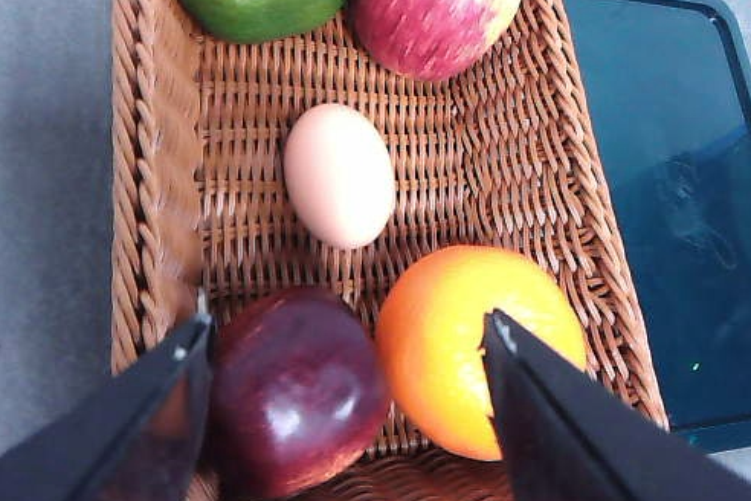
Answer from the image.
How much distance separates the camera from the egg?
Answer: approx. 269 mm
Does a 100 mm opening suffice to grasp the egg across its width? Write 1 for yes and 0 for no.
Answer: 1
